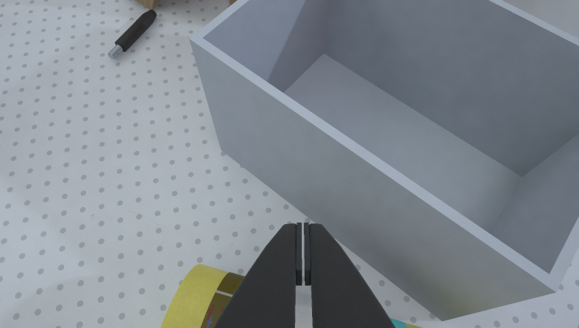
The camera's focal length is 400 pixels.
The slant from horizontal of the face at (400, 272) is 90 degrees.
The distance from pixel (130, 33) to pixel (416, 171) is 22 cm.
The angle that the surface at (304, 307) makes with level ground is 47 degrees.
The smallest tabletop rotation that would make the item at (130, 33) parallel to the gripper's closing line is 62 degrees.
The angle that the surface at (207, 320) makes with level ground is 9 degrees.
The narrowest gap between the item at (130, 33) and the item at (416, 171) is 11 cm.
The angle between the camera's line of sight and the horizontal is 63 degrees.
